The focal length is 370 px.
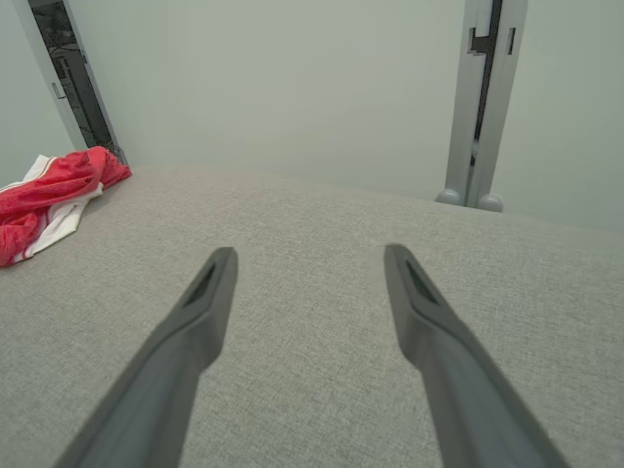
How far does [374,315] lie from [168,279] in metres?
0.169

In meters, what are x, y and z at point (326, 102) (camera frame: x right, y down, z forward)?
(0.028, -0.254, 0.712)

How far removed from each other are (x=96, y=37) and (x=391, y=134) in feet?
2.679

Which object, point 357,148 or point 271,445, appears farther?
point 357,148

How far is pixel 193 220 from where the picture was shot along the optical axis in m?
0.384

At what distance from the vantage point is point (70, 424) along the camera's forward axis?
207mm

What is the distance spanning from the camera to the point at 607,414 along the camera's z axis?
0.610ft

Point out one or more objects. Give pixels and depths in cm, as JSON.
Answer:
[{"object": "garment", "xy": [22, 213], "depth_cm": 37.7}, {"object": "cushion", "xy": [306, 207], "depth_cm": 39.7}]

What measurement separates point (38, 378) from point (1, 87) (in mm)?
758

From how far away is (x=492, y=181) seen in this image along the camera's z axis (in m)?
0.644

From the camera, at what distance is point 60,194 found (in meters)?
0.402

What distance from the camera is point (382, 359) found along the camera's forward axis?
0.728 ft

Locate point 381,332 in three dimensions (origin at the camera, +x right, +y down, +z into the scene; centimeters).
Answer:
(4.4, 6.3, 23.9)

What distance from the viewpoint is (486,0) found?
0.518 m

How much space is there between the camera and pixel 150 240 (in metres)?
0.359

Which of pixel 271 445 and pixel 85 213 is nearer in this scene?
pixel 271 445

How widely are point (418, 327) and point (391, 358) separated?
0.489 ft

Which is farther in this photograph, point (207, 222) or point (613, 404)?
point (207, 222)
